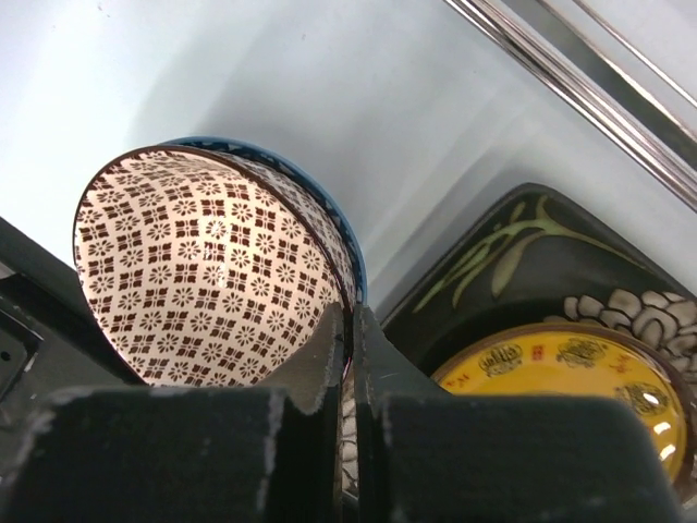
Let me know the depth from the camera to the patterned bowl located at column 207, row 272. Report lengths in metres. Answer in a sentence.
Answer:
The patterned bowl located at column 207, row 272 appears at a camera distance of 0.191 m.
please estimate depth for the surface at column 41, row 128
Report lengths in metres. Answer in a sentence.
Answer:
From where the picture was taken, the surface at column 41, row 128 is about 0.212 m away.
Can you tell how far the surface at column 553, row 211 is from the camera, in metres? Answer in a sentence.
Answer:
The image puts the surface at column 553, row 211 at a depth of 0.184 m.
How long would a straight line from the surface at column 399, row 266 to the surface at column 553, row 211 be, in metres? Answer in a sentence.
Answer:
As the crow flies, the surface at column 399, row 266 to the surface at column 553, row 211 is 0.077 m.
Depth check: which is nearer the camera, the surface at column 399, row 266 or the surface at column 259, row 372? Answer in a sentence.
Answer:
Comparing the surface at column 399, row 266 and the surface at column 259, row 372, the smaller distance from the camera belongs to the surface at column 259, row 372.
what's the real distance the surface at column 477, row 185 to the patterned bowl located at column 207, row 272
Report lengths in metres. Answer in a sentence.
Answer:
The Euclidean distance from the surface at column 477, row 185 to the patterned bowl located at column 207, row 272 measures 0.134 m.
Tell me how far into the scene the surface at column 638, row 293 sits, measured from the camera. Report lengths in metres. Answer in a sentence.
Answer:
The surface at column 638, row 293 lies at roughly 0.200 m from the camera.
